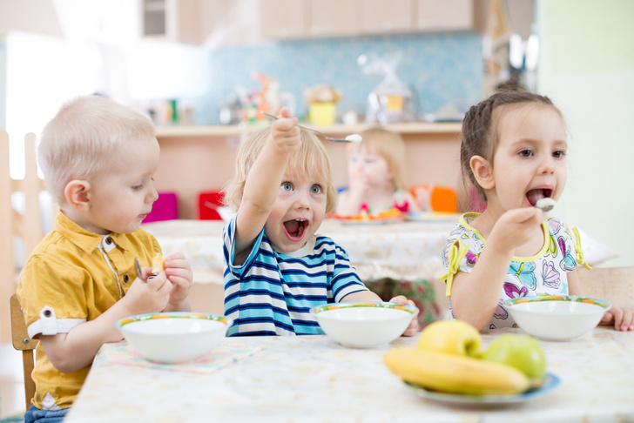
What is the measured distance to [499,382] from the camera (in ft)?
1.78

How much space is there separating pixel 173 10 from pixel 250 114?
988 mm

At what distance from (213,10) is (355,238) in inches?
138

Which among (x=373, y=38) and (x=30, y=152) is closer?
(x=30, y=152)

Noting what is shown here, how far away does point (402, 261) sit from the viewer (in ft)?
6.32

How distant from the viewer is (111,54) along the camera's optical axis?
491cm

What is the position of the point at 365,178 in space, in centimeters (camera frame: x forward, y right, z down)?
(279, 22, -15)

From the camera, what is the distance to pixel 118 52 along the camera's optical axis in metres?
4.94

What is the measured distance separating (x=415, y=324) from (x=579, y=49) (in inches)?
87.2

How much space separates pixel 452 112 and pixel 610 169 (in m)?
1.66

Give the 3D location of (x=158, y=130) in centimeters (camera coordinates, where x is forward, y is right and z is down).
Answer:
(441, -113, -58)

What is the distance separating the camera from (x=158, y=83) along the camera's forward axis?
16.3ft

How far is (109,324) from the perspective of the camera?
0.87m

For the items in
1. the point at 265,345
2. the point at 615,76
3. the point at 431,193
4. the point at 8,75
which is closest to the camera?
the point at 265,345

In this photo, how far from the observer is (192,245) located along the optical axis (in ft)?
6.10

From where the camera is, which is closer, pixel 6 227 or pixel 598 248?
pixel 598 248

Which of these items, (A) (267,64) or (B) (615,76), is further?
(A) (267,64)

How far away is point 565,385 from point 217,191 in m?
4.14

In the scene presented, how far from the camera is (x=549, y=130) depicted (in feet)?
3.65

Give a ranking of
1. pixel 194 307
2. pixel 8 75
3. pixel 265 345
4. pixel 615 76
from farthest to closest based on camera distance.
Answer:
1. pixel 8 75
2. pixel 615 76
3. pixel 194 307
4. pixel 265 345

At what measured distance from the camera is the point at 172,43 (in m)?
4.82

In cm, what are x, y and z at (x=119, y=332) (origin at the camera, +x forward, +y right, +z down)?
(88, -28, 17)

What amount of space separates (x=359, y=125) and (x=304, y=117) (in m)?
0.53
